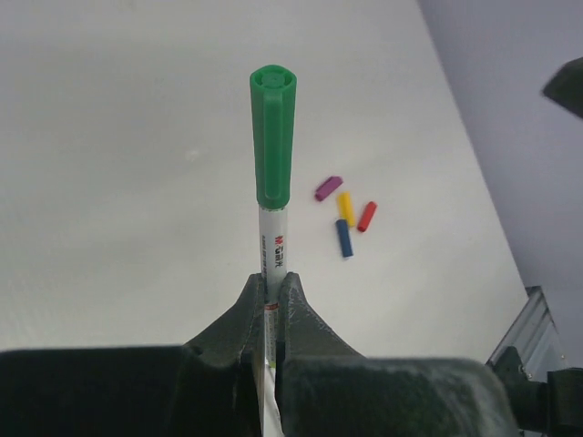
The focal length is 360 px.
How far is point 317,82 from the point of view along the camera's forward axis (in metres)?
0.43

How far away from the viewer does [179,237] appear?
0.28m

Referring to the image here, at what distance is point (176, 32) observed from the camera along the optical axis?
32.5cm

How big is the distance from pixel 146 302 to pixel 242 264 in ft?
0.28

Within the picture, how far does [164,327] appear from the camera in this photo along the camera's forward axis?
261 mm

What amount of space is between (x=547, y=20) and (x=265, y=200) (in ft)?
2.32

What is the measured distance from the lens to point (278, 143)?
101mm

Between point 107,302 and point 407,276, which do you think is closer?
point 107,302

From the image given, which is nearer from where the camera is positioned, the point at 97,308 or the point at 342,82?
the point at 97,308

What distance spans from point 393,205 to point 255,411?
0.43 meters

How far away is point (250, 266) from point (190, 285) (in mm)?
57

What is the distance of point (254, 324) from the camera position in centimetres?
9.2

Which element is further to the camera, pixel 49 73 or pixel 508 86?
pixel 508 86

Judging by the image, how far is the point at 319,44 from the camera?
454mm

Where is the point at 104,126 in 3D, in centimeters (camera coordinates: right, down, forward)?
(-14.6, -7.3, 26.7)

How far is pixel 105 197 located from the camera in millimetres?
256

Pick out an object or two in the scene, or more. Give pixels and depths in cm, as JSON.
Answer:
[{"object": "capped pen", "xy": [271, 241], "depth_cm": 12.5}]

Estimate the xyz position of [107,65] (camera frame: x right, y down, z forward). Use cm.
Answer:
(-15.1, -12.5, 27.9)
